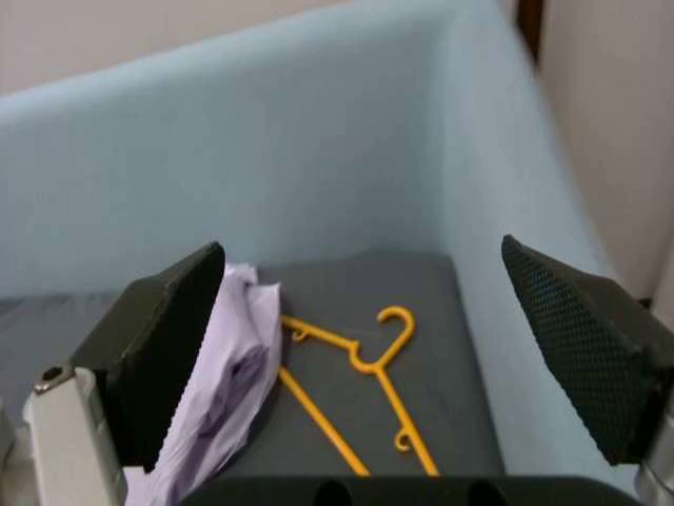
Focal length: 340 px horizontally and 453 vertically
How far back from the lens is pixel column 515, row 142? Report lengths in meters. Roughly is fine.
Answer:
0.41 m from the camera.
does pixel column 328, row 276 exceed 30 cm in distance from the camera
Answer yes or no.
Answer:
yes
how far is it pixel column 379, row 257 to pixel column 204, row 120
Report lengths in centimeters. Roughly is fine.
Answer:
About 41 cm apart.
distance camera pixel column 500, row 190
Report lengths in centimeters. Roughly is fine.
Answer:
I'd estimate 39 cm.
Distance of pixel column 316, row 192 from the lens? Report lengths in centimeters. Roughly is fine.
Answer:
I'd estimate 71 cm.
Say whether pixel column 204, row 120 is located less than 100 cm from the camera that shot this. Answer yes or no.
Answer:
yes
